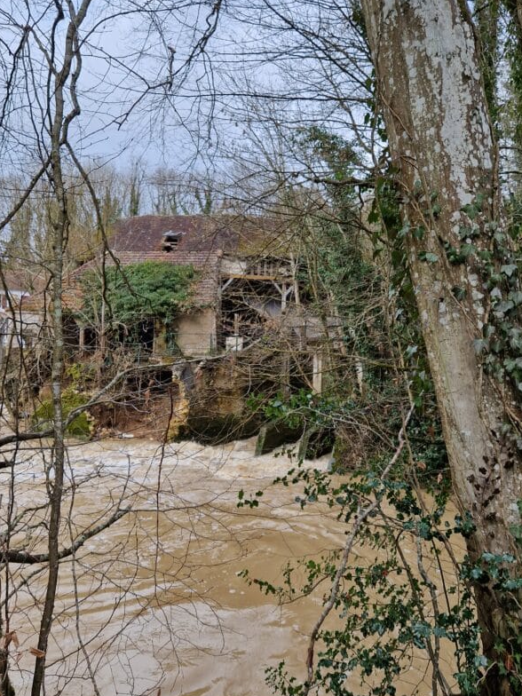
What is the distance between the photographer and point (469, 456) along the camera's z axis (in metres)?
2.71

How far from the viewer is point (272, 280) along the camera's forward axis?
1181cm

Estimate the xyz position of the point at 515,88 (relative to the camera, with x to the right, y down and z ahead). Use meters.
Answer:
(3.41, -3.49, 7.35)

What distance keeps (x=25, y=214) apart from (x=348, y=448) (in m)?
5.56

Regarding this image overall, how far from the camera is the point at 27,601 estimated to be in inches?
222

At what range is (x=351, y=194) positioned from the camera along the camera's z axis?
19.9ft

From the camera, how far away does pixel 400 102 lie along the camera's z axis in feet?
9.56

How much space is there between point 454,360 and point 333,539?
5754mm

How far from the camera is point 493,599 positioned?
2.62m

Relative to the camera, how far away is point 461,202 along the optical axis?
9.06 feet

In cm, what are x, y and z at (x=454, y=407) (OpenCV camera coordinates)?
(98, 30, 275)

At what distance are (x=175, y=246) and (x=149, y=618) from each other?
1540cm

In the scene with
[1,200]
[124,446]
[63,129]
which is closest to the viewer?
[63,129]

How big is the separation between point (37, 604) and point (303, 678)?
3156mm

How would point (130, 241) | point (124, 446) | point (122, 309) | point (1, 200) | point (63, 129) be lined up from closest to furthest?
point (63, 129), point (1, 200), point (124, 446), point (122, 309), point (130, 241)

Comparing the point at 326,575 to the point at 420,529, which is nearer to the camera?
the point at 420,529

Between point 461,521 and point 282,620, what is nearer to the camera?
point 461,521

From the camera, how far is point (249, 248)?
853 cm

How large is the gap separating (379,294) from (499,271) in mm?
4109

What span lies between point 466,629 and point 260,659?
124 inches

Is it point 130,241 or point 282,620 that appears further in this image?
point 130,241

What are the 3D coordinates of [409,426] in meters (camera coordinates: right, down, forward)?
(1.13, 0.60, 4.14)

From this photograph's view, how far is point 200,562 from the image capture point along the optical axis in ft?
23.6
